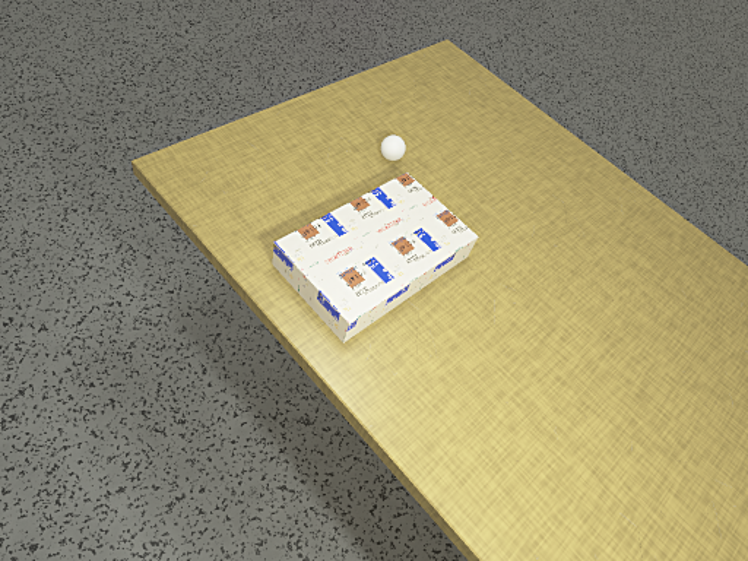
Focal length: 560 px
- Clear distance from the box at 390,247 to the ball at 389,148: 6.3cm
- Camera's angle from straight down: 37°
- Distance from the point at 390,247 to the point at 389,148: 21.6cm
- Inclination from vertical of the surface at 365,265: 90°
